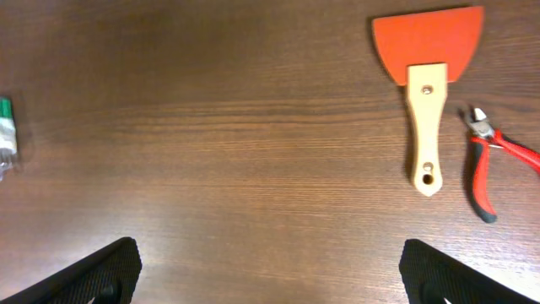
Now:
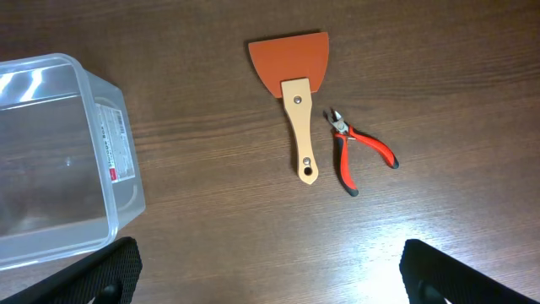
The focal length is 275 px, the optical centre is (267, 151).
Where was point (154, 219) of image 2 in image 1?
[239, 203]
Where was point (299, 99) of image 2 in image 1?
[429, 89]
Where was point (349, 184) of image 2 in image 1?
[485, 206]
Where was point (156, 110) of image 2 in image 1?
[258, 87]
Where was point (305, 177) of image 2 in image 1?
[422, 187]
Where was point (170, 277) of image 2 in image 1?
[244, 268]
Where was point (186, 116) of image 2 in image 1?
[288, 97]
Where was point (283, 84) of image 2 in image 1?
[411, 69]
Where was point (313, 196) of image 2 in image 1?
[428, 212]
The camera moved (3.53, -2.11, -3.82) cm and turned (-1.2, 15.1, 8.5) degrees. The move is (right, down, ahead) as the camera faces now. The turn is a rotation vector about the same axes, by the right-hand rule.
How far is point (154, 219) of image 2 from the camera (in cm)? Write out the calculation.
Same point in image 1: (239, 203)
Lens distortion: small
Without the rotation = (239, 203) rotated by (1.2, -15.1, -8.5) degrees = (171, 209)
Parallax in x = 171 − 154 = 17 px
Pixels from centre = 171 − 267 = -96 px
Depth = (focal length × move right − pixels from centre × move ahead) ÷ parallax = (275 × 3.53 − (-96) × (-3.82)) ÷ 17 = (970.75 − 366.72) ÷ 17 = 604.03 ÷ 17 = 35.5 cm
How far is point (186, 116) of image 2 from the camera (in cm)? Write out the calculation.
Same point in image 1: (288, 97)
Lens distortion: small
Without the rotation = (288, 97) rotated by (1.2, -15.1, -8.5) degrees = (206, 93)
Parallax in y = 93 − 116 = -23 px
Pixels from centre = 93 − 151 = -58 px
Depth = (focal length × move down − pixels from centre × move ahead) ÷ parallax = (275 × (-2.11) − (-58) × (-3.82)) ÷ (-23) = (-580.25 − 221.56) ÷ (-23) = -801.81 ÷ (-23) = 34.9 cm
